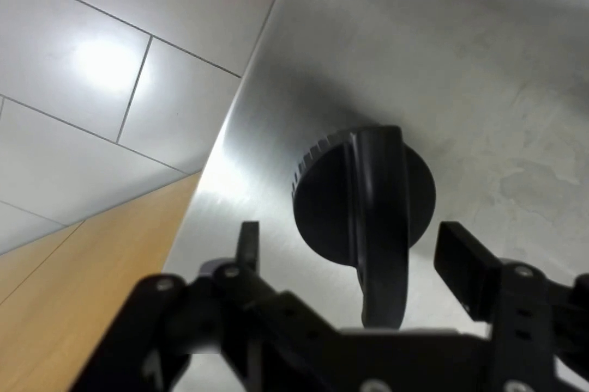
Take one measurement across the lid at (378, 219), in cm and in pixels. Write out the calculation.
Real span: about 6.0 cm
Edge pixels: (324, 258), (433, 182)
Span in the image = sqrt((433 - 324)^2 + (258 - 182)^2) = 133 px
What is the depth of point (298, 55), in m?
0.192
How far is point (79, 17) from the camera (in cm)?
101.7
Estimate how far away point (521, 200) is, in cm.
22.1
